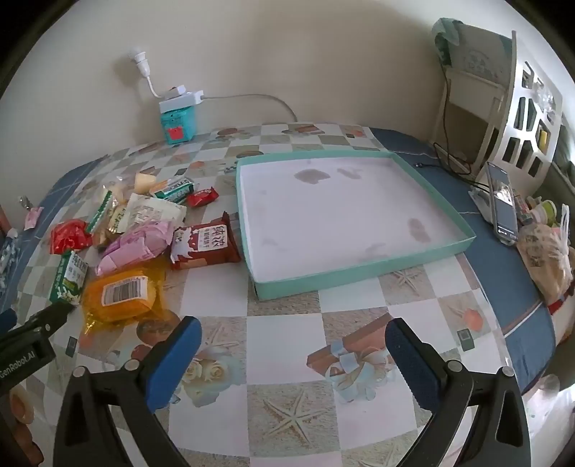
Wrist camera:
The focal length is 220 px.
Is it the spot at pixel (x=386, y=126) or the spot at pixel (x=122, y=203) that's farther from the camera?
Answer:
The spot at pixel (x=386, y=126)
From this vantage point, how far off is the spot at pixel (x=136, y=336)?
Answer:
16.6 cm
What's the camera's distance to the spot at pixel (x=272, y=294)?
Answer:
19.2 cm
How far does the spot at pixel (x=159, y=235) lie from the point of view of this shot?
Answer:
18.7 cm
For this image, determine the depth of the spot at pixel (x=274, y=283).
Answer:
18.0 cm
Is the spot at pixel (x=142, y=282) at less than 8.8 cm from the camera? Write 1 for yes and 0 for no.
Answer:
0
distance from the spot at pixel (x=159, y=235) to the spot at pixel (x=272, y=294)?
Answer:
12.3 cm
